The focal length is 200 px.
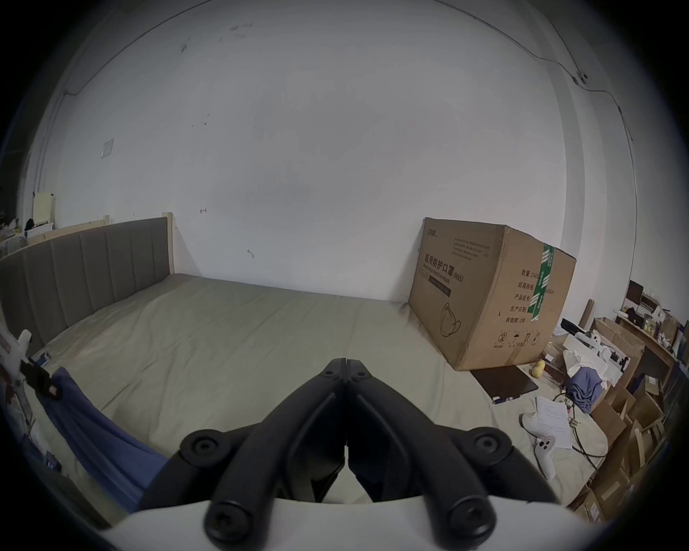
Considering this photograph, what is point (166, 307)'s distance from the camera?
2.123 ft

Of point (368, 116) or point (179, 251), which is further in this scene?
point (179, 251)

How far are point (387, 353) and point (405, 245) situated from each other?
2.085 ft

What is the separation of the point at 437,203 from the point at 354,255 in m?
0.550

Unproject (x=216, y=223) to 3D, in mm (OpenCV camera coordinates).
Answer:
(-728, -300, 996)

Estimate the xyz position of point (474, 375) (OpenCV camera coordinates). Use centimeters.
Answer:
(44.8, 34.2, 55.6)

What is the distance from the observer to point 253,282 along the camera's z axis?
1104mm

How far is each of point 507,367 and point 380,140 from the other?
3.969ft

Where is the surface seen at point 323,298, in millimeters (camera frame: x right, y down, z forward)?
(-105, 115, 1048)

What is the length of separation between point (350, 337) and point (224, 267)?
84.9 centimetres

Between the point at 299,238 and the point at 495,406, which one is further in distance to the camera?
the point at 299,238

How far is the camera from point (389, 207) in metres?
1.020

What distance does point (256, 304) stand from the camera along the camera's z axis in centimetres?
85.1

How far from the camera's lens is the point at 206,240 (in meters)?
1.019

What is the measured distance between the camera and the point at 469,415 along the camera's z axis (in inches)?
15.45

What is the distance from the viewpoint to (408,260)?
1106 mm

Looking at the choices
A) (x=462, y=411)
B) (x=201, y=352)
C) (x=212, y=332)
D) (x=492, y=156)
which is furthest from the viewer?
(x=492, y=156)

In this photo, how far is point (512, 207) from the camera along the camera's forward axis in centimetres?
100.0

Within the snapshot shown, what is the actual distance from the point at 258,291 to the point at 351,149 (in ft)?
2.882

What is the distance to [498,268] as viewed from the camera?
48.3 centimetres

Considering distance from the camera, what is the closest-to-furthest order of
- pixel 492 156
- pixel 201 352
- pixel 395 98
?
1. pixel 201 352
2. pixel 395 98
3. pixel 492 156

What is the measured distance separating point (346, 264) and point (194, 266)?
3.098ft

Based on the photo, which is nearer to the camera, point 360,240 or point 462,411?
point 462,411
